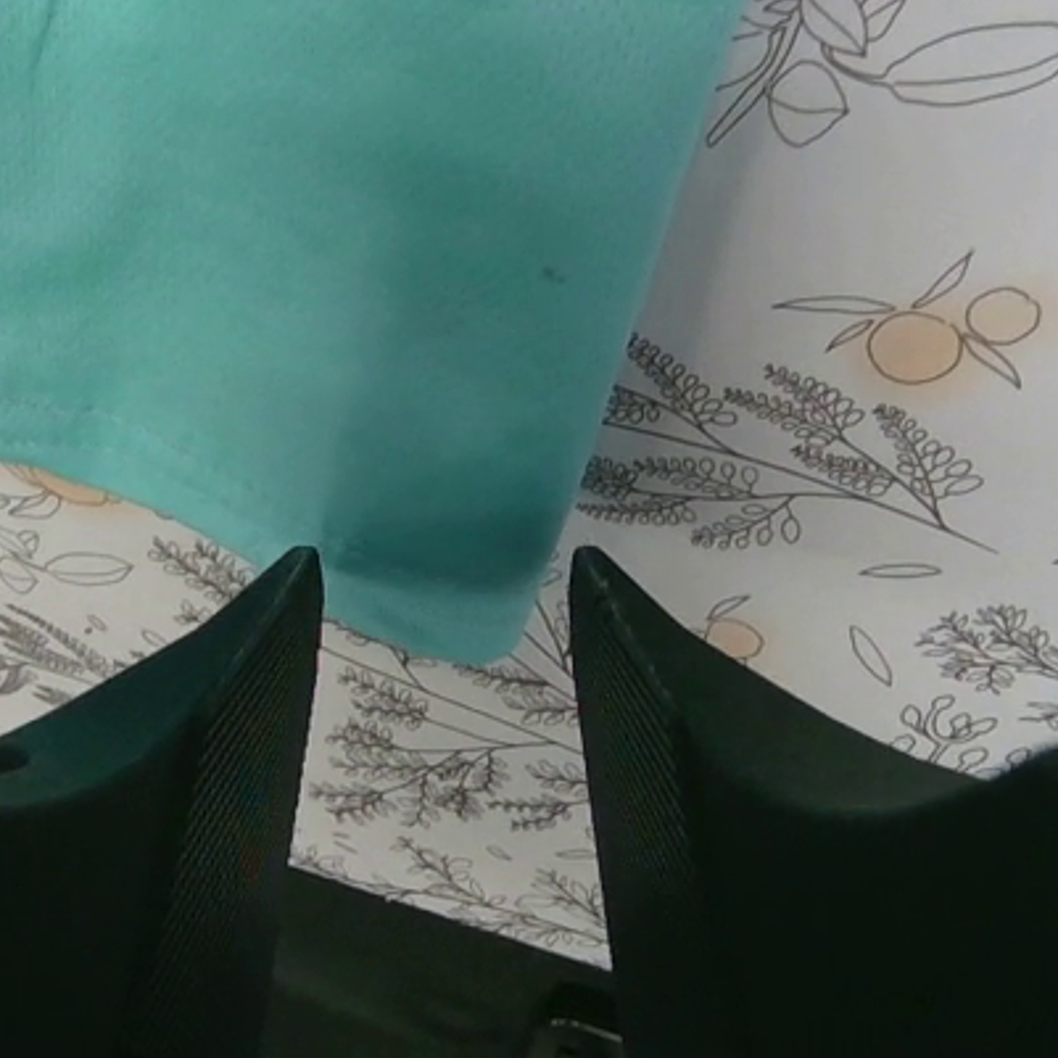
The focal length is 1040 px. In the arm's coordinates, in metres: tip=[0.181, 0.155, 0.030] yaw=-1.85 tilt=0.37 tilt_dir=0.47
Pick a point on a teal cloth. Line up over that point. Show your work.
Teal cloth: pixel (273, 114)
Going straight down, the gripper lands at: (455, 539)
Error right in the image ≈ -0.024 m
Error up in the image ≈ 0.060 m
Image right, in the arm's axes = (cos(yaw), sin(yaw)) = (cos(-1.85), sin(-1.85)) = (-0.276, -0.961)
Image up, in the arm's axes = (-sin(yaw), cos(yaw)) = (0.961, -0.276)
Move = error right × image right + error up × image up = -0.024 × (-0.276, -0.961) + 0.060 × (0.961, -0.276) = (0.064, 0.007) m
New position = tip + move = (0.181, 0.155) + (0.064, 0.007) = (0.245, 0.162) m
Length of the move = √(0.064² + 0.007²) = 0.064 m
Already lined up (within 0.02 m)? 0.064 ≥ 0.02, so no
